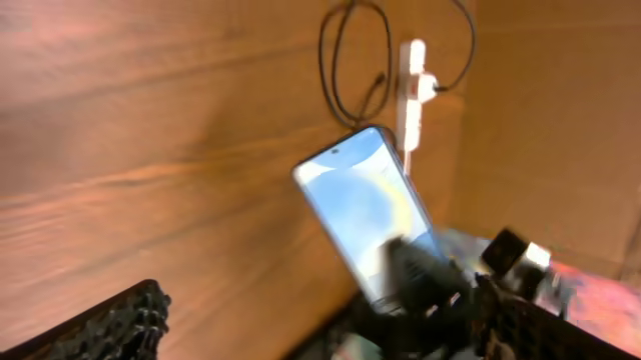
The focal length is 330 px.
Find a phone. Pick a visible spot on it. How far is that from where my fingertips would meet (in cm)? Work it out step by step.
Where the fingertips would meet: pixel (317, 295), depth ≈ 9.5 cm
Phone: pixel (355, 184), depth ≈ 25.7 cm
Forward = object depth − fingertip depth = 25.7 − 9.5 = 16.2 cm
Right of the fingertips ≈ 2.8 cm
Down from the fingertips ≈ -3.1 cm
Distance = √(forward² + right² + down²) = √(16.2² + 2.8² + (-3.1)²) = 16.7 cm
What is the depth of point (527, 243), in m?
0.269
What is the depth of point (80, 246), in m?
0.272
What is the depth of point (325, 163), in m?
0.250
